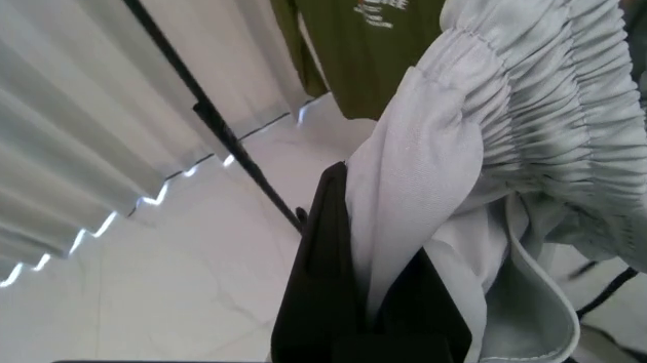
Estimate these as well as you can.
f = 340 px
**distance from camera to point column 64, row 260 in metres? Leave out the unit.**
1.59

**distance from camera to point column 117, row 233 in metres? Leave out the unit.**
1.59

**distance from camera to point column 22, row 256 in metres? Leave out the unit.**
1.54

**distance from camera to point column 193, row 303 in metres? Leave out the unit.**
1.27

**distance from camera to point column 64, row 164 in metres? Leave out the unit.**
1.36

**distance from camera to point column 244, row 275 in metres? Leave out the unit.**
1.27

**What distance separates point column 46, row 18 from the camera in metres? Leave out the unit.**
1.05

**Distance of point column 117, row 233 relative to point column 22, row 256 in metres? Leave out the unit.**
0.44

